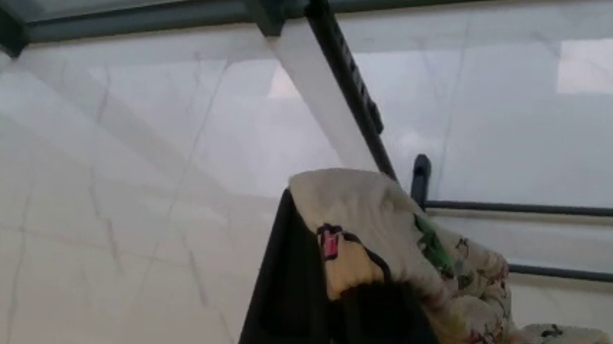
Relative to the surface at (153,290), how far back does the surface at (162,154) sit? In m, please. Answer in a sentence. Subtracting the depth of the surface at (153,290) from that of the surface at (162,154) gives 0.23 m.
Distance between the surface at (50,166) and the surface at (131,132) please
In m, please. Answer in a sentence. The segment joining the surface at (50,166) and the surface at (131,132) has a length of 0.36 m.
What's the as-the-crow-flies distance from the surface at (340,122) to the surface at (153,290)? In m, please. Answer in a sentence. As the crow flies, the surface at (340,122) to the surface at (153,290) is 0.71 m.
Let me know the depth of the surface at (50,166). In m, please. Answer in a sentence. The surface at (50,166) appears at a camera distance of 1.68 m.
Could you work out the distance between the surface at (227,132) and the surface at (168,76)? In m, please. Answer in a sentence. Measured in 3D, the distance from the surface at (227,132) to the surface at (168,76) is 0.39 m.
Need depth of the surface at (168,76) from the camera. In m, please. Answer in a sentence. Along the camera's viewing axis, the surface at (168,76) is 1.67 m out.
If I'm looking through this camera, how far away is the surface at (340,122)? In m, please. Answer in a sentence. The surface at (340,122) sits 1.35 m from the camera.
